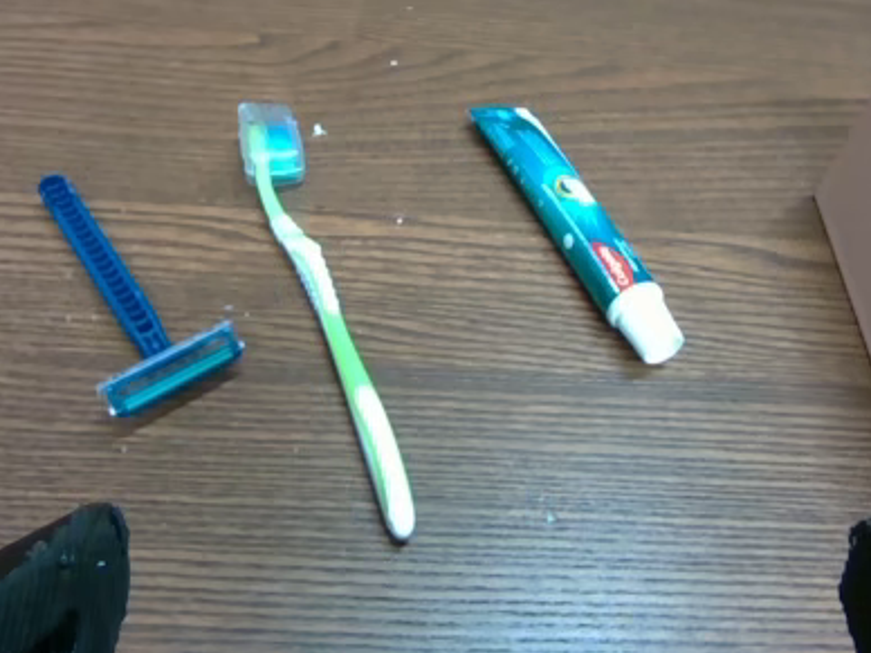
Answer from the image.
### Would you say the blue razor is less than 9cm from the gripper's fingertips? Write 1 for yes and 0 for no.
0

